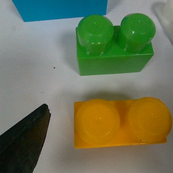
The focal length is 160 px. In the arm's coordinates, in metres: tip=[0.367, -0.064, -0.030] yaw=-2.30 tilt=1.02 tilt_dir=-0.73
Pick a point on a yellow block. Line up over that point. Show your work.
Yellow block: at (122, 122)
Spot straight below the gripper: (114, 109)
Offset right in the picture ≈ 0.005 m
Offset up in the picture ≈ -0.007 m
Picture right, in the arm's axes = (cos(yaw), sin(yaw)) = (cos(-2.30), sin(-2.30)) = (-0.666, -0.746)
Picture up, in the arm's axes = (-sin(yaw), cos(yaw)) = (0.746, -0.666)
Move = offset right · picture right + offset up · picture up = 0.005 · (-0.666, -0.746) + (-0.007) · (0.746, -0.666) = (-0.009, 0.001) m
Goal = tip + move = (0.367, -0.064) + (-0.009, 0.001) = (0.358, -0.063) m
Length of the move = √((-0.009)² + 0.001²) = 0.009 m
Lined up to begin with (within 0.02 m)? 0.009 < 0.02, so yes
